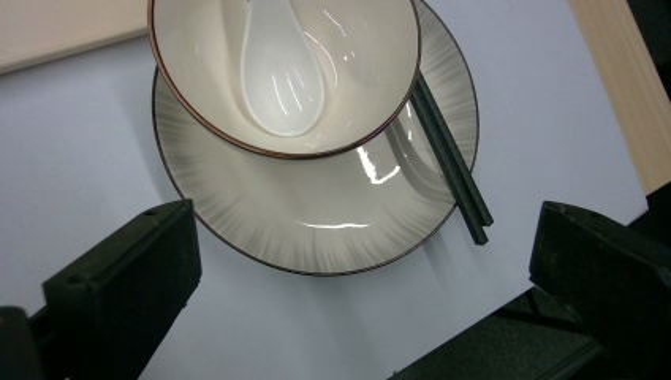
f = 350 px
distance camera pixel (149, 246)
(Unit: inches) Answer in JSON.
{"estimate_in": 2.7}

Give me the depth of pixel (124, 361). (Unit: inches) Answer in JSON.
{"estimate_in": 2.4}

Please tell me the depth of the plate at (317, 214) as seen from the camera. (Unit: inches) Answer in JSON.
{"estimate_in": 8.1}

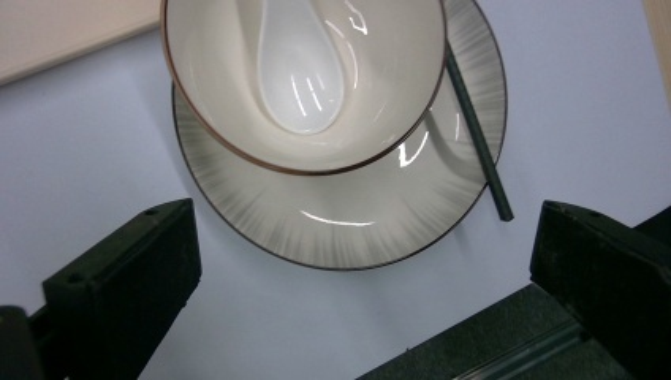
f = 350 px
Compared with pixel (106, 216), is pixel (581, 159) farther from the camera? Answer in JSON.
{"estimate": true}

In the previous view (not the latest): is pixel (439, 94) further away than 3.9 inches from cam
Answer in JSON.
{"estimate": true}

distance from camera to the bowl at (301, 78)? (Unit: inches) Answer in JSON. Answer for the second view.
{"estimate_in": 7.1}

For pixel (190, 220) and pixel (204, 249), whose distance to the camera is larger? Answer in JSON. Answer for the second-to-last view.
{"estimate": "pixel (204, 249)"}

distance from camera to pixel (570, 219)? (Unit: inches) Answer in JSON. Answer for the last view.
{"estimate_in": 3.1}

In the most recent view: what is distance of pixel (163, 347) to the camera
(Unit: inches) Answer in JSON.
{"estimate_in": 8.1}

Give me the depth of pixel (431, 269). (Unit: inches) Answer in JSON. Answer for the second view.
{"estimate_in": 9.0}

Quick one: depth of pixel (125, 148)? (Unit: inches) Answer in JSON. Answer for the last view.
{"estimate_in": 7.7}

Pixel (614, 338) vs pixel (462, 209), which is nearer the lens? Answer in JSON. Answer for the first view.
{"estimate": "pixel (614, 338)"}

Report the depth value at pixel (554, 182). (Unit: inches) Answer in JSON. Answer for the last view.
{"estimate_in": 9.4}

